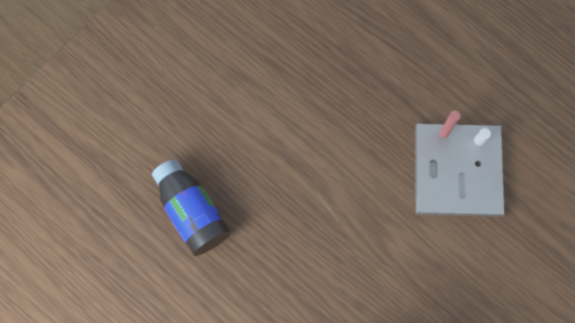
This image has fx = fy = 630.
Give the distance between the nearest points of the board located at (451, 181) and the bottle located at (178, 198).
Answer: 19 cm
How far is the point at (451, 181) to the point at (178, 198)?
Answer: 28 cm
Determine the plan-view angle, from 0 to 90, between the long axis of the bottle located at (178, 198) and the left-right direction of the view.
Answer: 57 degrees
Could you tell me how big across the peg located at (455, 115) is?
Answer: 1 cm
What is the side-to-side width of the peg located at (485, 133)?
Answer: 1 cm
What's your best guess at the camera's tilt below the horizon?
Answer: 74 degrees
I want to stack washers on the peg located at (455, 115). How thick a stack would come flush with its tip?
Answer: 6 cm
